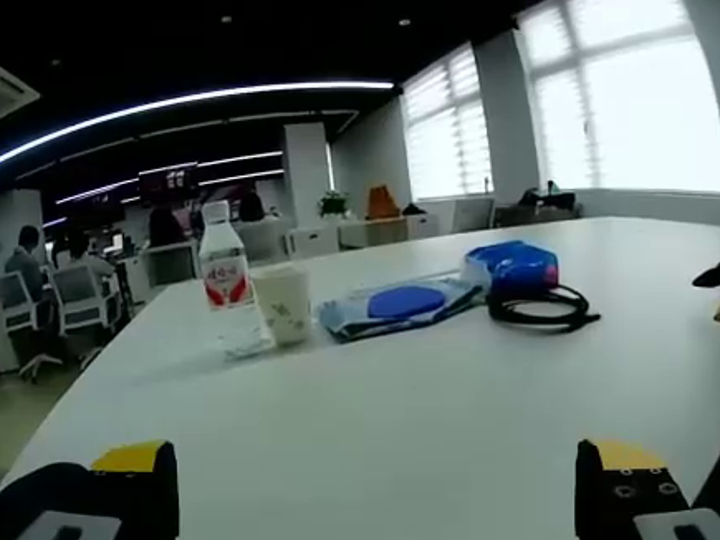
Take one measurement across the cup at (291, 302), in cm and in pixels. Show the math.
Physical size ≈ 5.7 cm
Opposite edges: (261, 310), (308, 299)
Apparent size = √((308 - 261)² + (310 - 299)²) = 48 px
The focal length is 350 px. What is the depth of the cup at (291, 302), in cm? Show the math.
Depth = focal length · physical size / apparent size = 350 · 5.7 / 48 = 41.6 cm
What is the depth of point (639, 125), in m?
1.901
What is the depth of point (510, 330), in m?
0.380
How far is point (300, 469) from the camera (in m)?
0.196
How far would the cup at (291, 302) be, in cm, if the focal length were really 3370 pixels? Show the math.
Depth = focal length · physical size / apparent size = 3370 · 5.7 / 48 = 400.2 cm
